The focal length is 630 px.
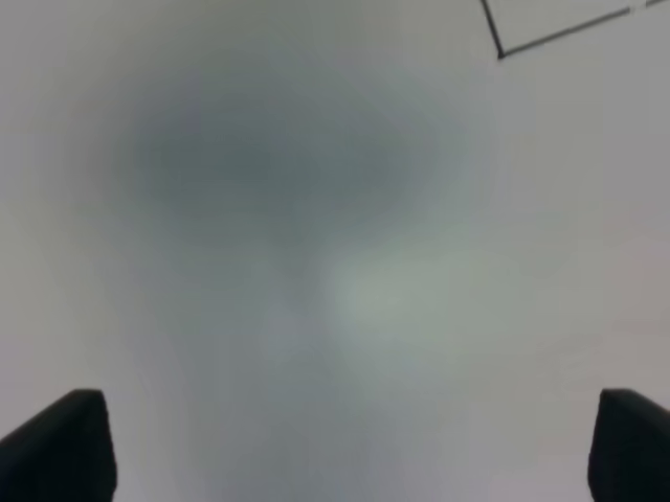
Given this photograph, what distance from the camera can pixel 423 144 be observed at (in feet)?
0.99

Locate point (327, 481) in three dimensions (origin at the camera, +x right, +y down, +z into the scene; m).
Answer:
(-0.007, 0.113, 0.318)

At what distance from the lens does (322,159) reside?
0.30 metres

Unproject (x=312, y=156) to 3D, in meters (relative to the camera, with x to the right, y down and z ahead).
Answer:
(-0.013, -0.046, 0.299)

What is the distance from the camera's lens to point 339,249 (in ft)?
1.00

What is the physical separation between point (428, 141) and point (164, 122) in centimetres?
12.3

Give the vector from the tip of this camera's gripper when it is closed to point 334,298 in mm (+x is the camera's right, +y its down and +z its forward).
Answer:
(-6, -9, 183)

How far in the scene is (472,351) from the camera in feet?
1.03

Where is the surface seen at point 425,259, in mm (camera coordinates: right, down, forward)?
(41, 2, 307)

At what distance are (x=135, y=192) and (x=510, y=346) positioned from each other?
7.67 inches

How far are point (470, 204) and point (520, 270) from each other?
0.135ft

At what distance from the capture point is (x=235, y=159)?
29.7 cm

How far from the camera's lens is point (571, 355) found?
0.32 metres

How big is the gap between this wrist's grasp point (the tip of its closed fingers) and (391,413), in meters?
0.20

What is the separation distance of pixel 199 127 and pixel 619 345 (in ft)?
0.75

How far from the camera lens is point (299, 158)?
0.979 ft

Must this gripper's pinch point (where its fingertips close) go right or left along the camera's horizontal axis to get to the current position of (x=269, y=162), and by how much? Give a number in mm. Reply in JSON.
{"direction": "left", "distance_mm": 37}

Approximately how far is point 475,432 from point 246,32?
22.2cm

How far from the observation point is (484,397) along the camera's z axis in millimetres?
318

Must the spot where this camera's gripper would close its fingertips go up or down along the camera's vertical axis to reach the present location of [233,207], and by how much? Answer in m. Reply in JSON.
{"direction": "up", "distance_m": 0.052}

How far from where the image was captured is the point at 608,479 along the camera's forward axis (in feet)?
0.38

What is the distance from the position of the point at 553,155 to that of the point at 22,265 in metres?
0.25
